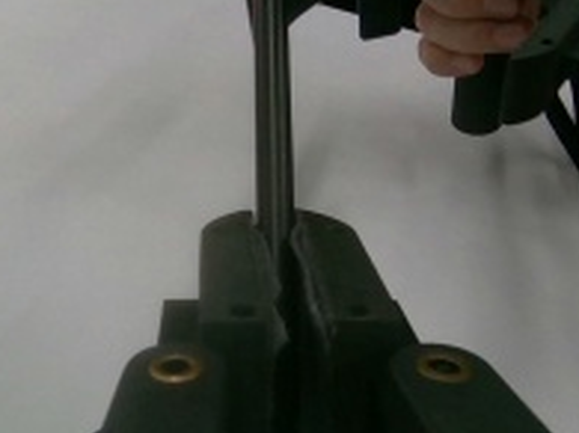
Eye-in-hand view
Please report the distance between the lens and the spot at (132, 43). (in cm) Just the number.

40.4

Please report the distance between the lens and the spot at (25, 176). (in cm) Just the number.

26.6

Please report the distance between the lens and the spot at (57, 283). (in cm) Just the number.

22.1

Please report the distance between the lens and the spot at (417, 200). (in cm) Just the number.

32.9

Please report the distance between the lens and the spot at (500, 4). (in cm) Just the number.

25.3

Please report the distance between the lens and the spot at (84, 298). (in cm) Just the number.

21.9

